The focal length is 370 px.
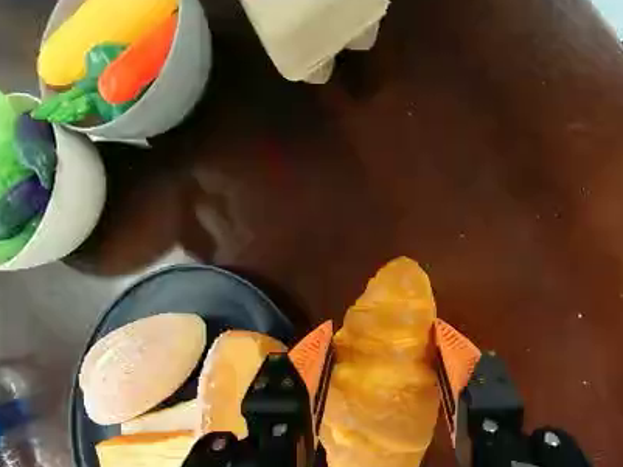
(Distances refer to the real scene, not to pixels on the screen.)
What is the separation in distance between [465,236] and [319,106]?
0.545 ft

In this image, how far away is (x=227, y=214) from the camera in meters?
0.352

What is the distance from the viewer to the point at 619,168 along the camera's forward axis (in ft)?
0.691

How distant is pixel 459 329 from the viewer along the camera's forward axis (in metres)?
0.239

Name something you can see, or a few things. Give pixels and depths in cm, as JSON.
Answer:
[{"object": "round bun", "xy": [145, 366], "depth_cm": 29.8}, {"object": "croissant", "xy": [381, 390], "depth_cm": 16.3}, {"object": "long roll", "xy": [236, 377], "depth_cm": 25.1}, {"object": "dark table", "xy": [603, 342], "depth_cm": 19.6}]

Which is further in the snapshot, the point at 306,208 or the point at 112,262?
the point at 112,262

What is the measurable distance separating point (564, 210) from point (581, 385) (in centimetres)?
11.4

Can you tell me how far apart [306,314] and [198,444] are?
0.586ft

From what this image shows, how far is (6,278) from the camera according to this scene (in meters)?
0.484

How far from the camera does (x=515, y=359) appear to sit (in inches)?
8.62

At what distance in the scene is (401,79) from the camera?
294 millimetres

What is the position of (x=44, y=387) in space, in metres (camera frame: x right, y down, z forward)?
(-0.273, 0.162, 0.427)

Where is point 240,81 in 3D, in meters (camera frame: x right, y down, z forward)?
(-0.062, -0.138, 0.371)

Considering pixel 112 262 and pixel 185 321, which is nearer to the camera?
pixel 185 321

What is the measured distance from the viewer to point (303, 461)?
0.411 feet

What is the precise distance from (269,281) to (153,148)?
0.192m

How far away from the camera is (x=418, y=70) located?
0.289 meters

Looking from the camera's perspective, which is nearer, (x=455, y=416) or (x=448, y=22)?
(x=455, y=416)
